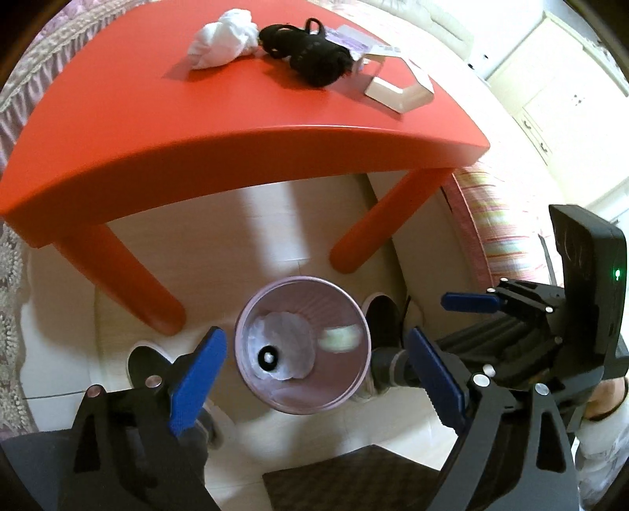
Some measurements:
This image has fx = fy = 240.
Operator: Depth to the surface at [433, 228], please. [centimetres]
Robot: Around 47.5 cm.
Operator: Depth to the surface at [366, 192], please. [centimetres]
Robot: Around 77.1 cm.
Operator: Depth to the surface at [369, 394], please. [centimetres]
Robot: Around 48.5 cm.
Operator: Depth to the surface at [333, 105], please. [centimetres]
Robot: Around 13.0 cm.
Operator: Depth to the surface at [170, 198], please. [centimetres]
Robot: Around 11.2 cm.
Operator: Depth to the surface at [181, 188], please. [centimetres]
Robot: Around 11.1 cm.
